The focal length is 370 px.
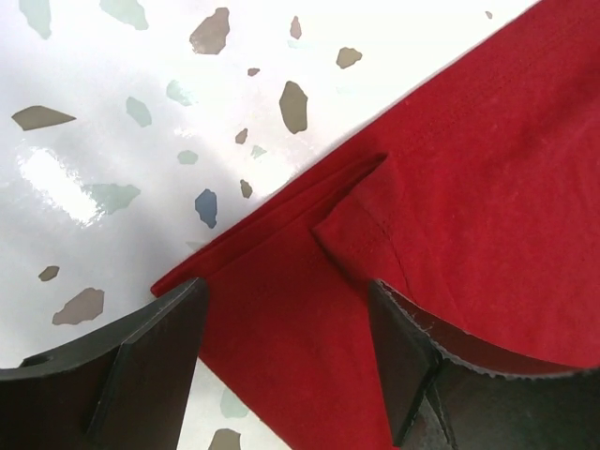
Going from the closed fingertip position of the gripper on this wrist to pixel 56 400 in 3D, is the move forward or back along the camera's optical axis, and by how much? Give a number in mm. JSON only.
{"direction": "back", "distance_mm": 90}

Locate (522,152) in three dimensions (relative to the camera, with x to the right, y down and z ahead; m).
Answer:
(0.117, -0.041, 0.196)

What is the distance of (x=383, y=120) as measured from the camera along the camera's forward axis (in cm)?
16.9

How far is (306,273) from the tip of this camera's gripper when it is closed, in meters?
0.02

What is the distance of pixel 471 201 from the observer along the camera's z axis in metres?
0.19

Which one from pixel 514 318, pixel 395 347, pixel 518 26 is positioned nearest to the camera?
pixel 395 347

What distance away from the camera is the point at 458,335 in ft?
0.29

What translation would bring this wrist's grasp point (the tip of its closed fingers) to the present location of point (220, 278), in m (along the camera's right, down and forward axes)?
(-0.029, -0.002, 0.009)

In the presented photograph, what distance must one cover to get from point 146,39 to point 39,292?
4.08 inches

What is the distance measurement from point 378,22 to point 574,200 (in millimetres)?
158

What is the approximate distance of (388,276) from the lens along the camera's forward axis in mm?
182

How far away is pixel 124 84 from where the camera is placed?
5.29 inches

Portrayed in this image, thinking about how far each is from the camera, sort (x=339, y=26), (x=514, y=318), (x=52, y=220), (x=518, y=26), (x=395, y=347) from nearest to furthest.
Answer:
(x=395, y=347), (x=52, y=220), (x=339, y=26), (x=518, y=26), (x=514, y=318)

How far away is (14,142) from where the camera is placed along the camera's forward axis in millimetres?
127

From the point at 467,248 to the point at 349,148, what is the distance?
87mm

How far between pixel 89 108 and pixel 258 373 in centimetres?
13.1

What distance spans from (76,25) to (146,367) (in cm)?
11.9

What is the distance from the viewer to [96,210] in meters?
0.14

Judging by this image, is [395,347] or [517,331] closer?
[395,347]

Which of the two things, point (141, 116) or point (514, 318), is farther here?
point (514, 318)

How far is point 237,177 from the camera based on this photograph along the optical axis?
0.502 ft

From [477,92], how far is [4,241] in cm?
21.5

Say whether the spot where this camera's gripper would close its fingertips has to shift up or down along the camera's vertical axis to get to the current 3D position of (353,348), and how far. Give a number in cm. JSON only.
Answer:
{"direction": "down", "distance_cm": 3.5}

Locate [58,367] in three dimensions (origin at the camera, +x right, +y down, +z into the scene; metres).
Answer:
(-0.044, 0.025, 0.065)

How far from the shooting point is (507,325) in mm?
215

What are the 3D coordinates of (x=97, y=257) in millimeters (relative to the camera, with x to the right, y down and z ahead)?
(-82, 11, 142)

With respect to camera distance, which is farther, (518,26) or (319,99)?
(518,26)
